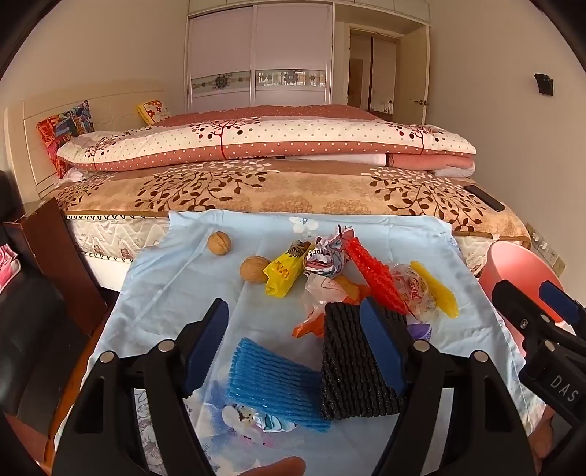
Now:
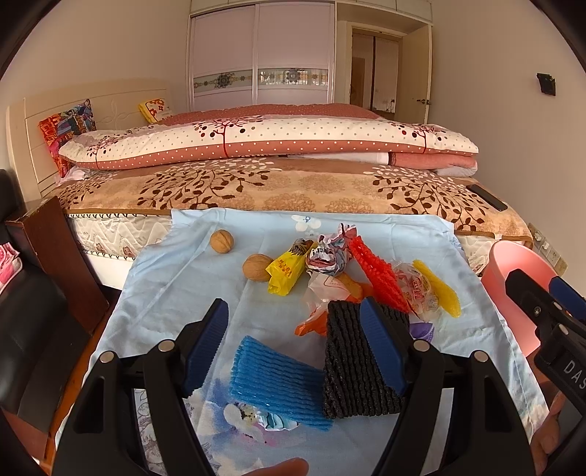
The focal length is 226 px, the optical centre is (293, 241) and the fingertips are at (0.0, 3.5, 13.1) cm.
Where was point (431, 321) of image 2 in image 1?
[429, 322]
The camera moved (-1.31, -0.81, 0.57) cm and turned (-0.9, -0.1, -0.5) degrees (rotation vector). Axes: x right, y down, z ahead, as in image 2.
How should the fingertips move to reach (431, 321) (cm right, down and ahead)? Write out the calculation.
Match in image 1: (429, 322)
Lens distortion: too large to triangulate
Depth ≈ 21.9 cm
Right of the camera ≈ 16.4 cm
Down from the camera ≈ 9.5 cm
Offset = (right, down, depth) - fingertips = (16.4, 9.5, 21.9) - (0.0, 3.5, 13.1) = (16.4, 6.0, 8.8) cm
Between the fingers? no
